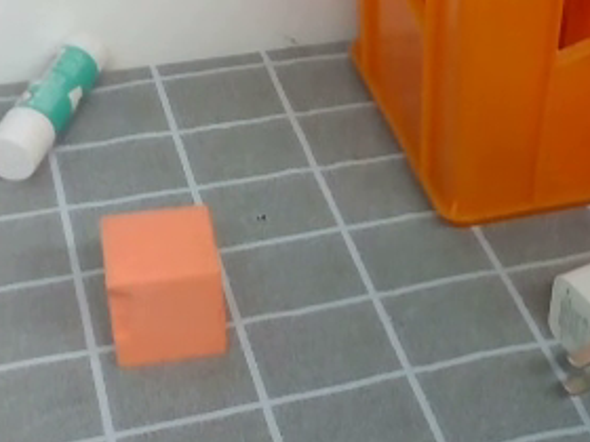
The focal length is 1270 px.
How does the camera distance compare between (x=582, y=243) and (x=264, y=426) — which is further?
(x=582, y=243)

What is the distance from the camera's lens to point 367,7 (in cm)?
54.5

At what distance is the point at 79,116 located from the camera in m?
0.555

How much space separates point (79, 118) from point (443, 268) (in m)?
0.179

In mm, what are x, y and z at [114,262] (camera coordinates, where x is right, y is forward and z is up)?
(-58, 420, -13)

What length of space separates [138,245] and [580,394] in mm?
154

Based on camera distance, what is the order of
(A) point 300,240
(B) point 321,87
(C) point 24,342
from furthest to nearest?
(B) point 321,87 → (A) point 300,240 → (C) point 24,342

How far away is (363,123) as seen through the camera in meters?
0.549

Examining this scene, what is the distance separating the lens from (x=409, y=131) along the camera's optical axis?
1.679ft

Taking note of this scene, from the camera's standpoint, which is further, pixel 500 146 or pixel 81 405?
pixel 500 146

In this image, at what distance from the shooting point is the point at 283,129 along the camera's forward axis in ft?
1.791

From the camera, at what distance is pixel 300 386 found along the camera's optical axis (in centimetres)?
42.2

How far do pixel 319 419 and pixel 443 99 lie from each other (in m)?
0.127

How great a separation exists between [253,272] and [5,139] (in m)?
0.115

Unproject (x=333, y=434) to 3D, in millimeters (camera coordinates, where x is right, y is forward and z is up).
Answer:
(12, 404, -68)

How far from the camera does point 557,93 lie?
1.486 feet

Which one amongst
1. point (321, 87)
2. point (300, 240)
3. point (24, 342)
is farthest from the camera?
point (321, 87)

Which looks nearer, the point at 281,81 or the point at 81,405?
the point at 81,405

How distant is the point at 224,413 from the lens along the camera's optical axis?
1.357 ft

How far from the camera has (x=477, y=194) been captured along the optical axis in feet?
1.562

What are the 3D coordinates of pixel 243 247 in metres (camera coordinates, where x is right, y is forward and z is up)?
(-0.019, 0.482, -0.010)

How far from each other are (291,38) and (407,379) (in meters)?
0.226

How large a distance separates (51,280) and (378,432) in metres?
0.138
